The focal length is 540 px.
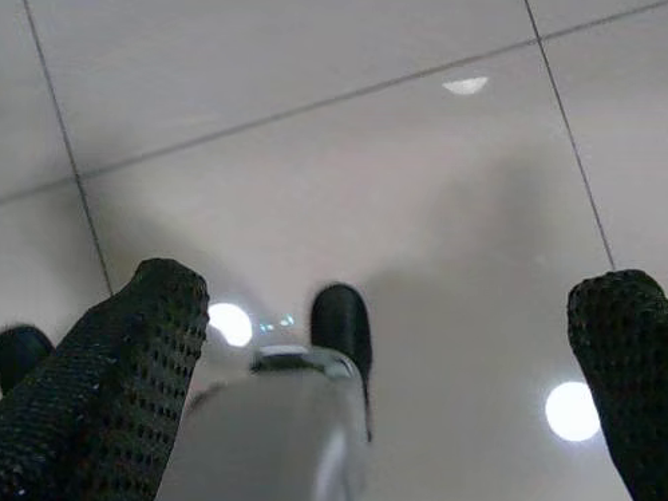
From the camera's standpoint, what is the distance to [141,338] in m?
0.075

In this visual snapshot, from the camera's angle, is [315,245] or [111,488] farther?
[315,245]

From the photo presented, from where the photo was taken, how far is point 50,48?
2.014ft

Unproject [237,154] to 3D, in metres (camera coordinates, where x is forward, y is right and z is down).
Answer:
(0.608, -0.108, -0.107)

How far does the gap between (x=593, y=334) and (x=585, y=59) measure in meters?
0.606

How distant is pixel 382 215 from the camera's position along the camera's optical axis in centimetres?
60.1

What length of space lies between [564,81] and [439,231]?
0.221 meters

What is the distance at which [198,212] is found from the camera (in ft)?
1.998

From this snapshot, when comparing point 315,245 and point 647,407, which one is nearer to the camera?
point 647,407

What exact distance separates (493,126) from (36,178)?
20.29 inches

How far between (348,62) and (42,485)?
0.597m

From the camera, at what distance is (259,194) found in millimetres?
606

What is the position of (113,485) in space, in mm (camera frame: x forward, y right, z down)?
(66, -26, 28)

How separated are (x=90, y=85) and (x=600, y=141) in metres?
0.578

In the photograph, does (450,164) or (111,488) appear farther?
(450,164)

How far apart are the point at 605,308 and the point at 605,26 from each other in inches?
24.85

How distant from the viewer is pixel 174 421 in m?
0.086

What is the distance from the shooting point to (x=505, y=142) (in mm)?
598

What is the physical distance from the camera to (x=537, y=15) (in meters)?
0.597

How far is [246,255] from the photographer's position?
606 mm

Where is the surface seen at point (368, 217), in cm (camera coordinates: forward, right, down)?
(60.1, 3.9, -3.6)
